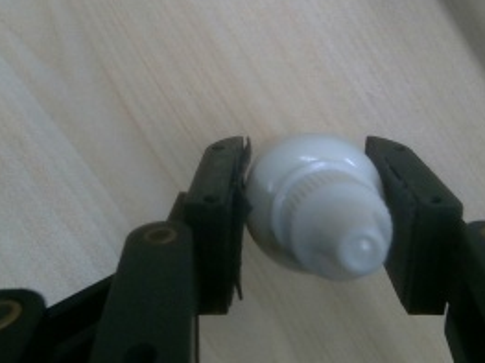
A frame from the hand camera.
Query: Teleop here, how wide is the small white bottle at (319, 222) so I can set the jaws?
Result: 0.028 metres.
